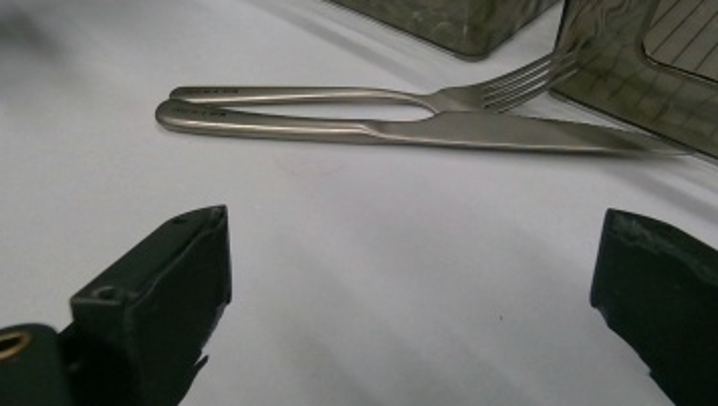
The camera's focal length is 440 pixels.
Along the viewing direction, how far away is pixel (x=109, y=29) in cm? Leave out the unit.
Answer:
28.6
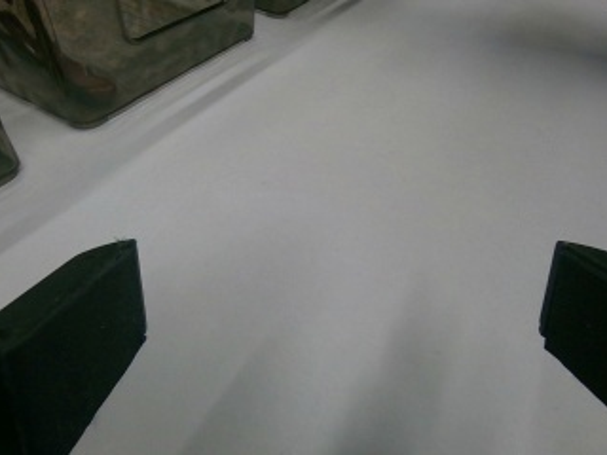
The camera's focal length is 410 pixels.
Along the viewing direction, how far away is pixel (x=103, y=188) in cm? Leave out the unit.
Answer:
17.9
